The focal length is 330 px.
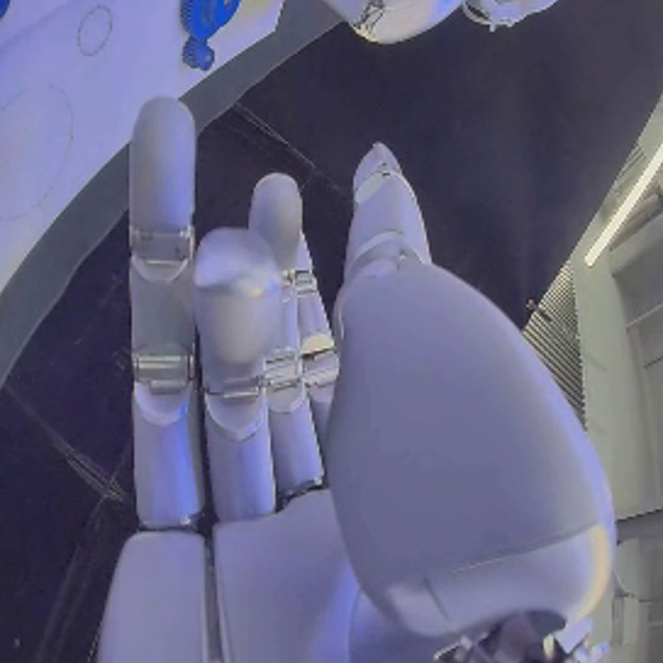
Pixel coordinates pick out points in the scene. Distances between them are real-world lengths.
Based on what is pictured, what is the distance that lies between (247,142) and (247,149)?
2.3 centimetres

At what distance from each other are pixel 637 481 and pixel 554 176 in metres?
1.896

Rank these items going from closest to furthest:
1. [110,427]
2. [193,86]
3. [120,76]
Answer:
[120,76] → [193,86] → [110,427]

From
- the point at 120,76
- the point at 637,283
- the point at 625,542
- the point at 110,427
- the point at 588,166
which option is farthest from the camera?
the point at 637,283

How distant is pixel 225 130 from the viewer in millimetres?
843

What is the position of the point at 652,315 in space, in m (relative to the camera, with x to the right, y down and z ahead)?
(2.820, -0.030, 2.029)

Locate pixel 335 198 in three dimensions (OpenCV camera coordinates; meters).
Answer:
(0.006, -0.311, 0.936)

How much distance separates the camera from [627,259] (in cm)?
228.7

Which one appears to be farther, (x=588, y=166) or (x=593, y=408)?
(x=593, y=408)

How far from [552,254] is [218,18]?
128.7 centimetres

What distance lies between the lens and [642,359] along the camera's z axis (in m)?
2.053

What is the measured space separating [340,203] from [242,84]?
1.970 ft

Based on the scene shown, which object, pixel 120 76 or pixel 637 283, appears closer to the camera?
pixel 120 76

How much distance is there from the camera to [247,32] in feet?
0.919

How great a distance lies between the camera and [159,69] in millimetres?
194

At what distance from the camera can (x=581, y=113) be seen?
2.353 ft

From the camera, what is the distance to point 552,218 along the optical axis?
3.212 ft

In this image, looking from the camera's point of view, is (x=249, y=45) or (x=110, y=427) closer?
(x=249, y=45)

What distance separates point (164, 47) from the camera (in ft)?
0.603

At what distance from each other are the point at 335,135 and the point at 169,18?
82.7cm

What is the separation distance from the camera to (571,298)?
5.662ft

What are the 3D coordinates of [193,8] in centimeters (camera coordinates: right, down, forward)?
(-10.1, -16.9, 17.0)

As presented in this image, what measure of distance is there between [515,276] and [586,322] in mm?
1079
